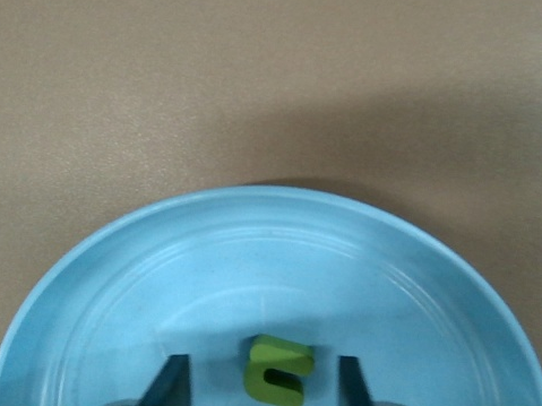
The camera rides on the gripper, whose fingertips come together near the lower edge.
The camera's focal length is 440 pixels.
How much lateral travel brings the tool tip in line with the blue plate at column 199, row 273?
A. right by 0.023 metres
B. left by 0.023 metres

B

